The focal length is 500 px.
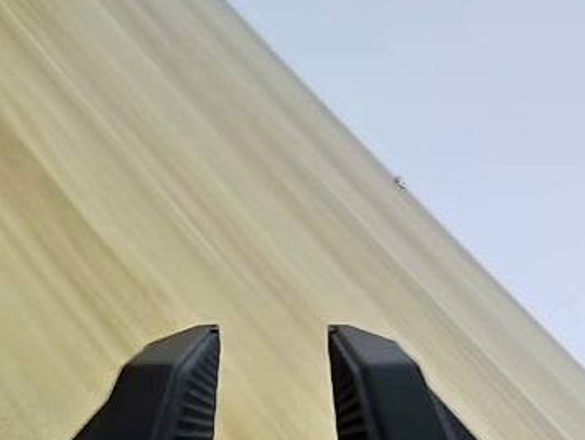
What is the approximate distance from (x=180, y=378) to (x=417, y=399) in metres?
0.034

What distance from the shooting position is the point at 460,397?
359 mm

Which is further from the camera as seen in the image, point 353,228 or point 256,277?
point 353,228

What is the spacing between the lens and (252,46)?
677mm

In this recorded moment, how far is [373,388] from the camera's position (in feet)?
0.226

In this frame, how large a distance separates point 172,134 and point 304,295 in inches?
6.13

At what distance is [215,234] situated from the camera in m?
0.316

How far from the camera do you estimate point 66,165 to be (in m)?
0.273

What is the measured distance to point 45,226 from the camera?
23.0cm

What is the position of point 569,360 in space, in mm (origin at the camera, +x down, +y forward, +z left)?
(162, 571, -320)

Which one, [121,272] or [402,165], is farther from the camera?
[402,165]

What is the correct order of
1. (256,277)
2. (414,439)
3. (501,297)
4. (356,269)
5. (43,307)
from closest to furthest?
1. (414,439)
2. (43,307)
3. (256,277)
4. (356,269)
5. (501,297)

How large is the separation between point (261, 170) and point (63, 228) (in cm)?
21.9

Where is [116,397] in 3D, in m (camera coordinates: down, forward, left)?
(0.025, 0.068, 0.025)

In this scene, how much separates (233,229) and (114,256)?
0.336ft

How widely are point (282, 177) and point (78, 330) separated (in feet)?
0.903

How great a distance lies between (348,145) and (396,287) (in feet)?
0.851

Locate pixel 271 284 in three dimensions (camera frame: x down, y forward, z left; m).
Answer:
(0.041, 0.314, 0.014)

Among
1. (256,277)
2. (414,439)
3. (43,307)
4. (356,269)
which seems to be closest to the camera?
(414,439)

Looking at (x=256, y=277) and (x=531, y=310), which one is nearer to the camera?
(x=256, y=277)

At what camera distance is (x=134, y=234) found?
0.875 ft

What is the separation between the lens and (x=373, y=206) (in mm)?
537

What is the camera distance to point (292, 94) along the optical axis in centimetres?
63.5
